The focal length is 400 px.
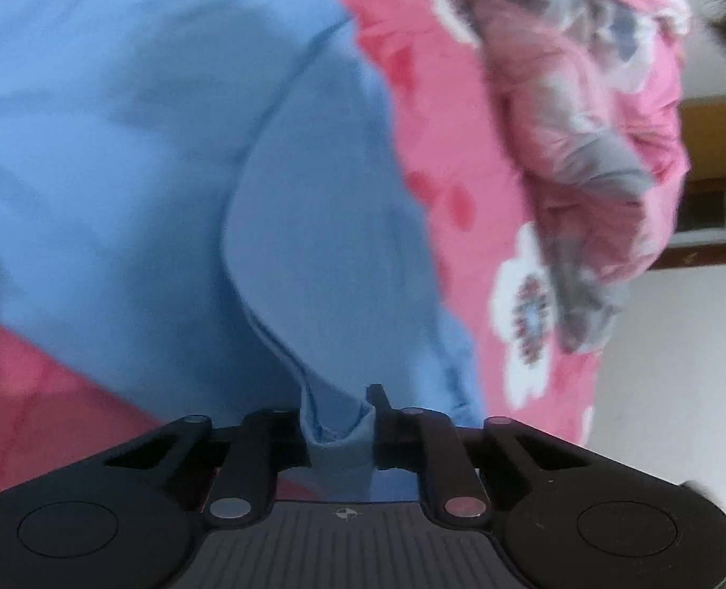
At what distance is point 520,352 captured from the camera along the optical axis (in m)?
0.468

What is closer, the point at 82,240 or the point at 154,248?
the point at 82,240

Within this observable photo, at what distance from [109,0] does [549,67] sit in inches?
18.55

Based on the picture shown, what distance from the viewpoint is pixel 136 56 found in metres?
0.142

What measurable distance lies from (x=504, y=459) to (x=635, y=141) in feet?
3.294

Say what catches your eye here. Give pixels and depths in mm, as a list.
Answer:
- rumpled pink quilt [585, 126]: 415 mm
- pink floral bedspread [452, 174]: 365 mm
- blue garment [134, 152]: 146 mm

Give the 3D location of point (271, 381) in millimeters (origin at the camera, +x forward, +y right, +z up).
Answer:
(164, -39, -37)

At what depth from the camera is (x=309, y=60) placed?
0.212 metres

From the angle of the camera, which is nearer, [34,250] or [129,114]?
[34,250]

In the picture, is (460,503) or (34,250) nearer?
(460,503)

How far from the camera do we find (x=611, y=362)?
1.567 m

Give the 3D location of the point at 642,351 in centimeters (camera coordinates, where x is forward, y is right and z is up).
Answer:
(149.2, 129.2, -25.8)

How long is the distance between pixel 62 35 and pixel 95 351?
0.477 ft

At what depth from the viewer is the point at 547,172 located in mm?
465

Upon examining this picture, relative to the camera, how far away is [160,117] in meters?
0.154

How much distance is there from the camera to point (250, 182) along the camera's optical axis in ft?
0.571

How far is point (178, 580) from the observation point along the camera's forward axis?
4.1 centimetres
